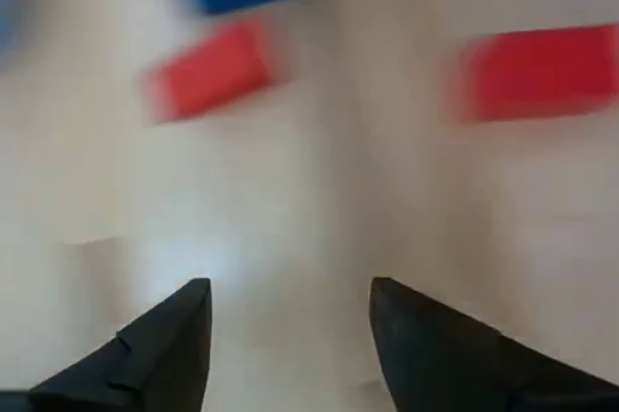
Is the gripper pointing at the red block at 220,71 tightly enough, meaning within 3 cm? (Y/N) N
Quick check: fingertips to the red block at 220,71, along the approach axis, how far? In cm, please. 12.4 cm
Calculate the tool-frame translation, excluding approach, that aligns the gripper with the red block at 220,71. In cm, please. left 2.3 cm / up 4.9 cm
